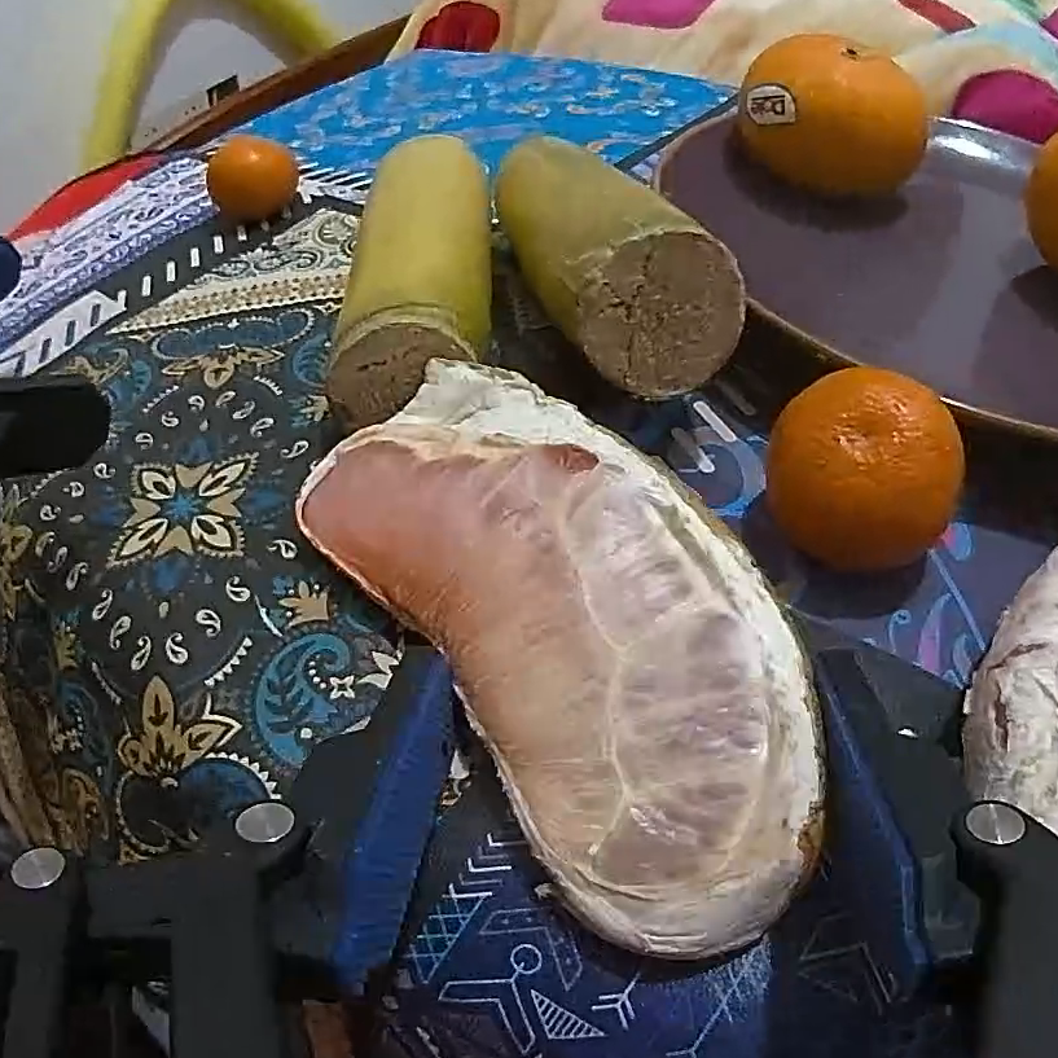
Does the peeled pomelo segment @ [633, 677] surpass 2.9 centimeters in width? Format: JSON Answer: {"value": true}
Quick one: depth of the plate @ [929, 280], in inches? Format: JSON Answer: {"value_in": 8.5}
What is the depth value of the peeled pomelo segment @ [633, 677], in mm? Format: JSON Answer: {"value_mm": 108}
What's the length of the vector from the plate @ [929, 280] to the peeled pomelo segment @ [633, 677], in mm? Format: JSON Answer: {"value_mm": 163}
